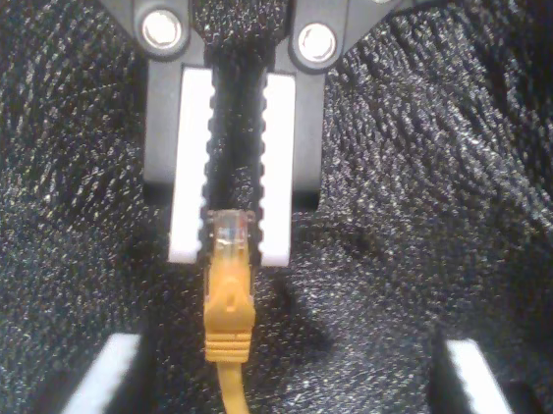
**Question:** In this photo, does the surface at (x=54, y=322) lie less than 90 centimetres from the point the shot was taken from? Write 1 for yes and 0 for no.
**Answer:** 1

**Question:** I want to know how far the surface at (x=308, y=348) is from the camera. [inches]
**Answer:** I'd estimate 16.9 inches.

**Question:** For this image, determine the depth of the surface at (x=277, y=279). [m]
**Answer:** That's 0.440 metres.

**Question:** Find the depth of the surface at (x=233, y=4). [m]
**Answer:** 0.477 metres.

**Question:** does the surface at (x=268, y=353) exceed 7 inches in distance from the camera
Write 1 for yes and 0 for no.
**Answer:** 1

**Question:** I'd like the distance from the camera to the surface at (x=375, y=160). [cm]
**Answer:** 46.0 centimetres.

